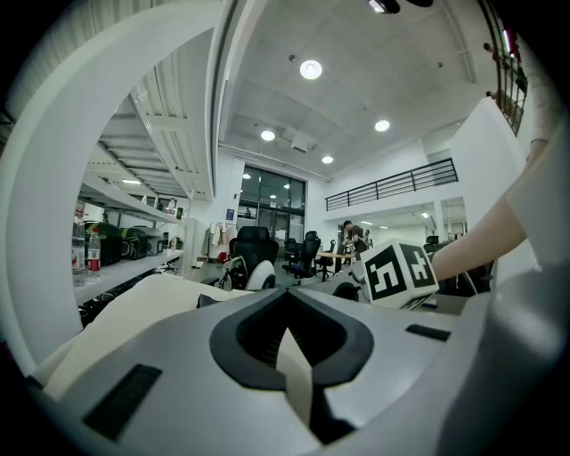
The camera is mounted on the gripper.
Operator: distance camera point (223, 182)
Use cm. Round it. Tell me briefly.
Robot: Point (223, 182) lies at roughly 517 centimeters from the camera.
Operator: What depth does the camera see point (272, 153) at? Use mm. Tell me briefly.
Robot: Relative to the camera, point (272, 153) sits at a depth of 5966 millimeters.
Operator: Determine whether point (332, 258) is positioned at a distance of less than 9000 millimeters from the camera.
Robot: yes
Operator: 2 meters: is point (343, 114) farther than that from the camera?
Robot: yes
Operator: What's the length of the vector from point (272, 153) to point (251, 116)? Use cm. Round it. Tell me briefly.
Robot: Between point (272, 153) and point (251, 116), the distance is 195 centimeters.
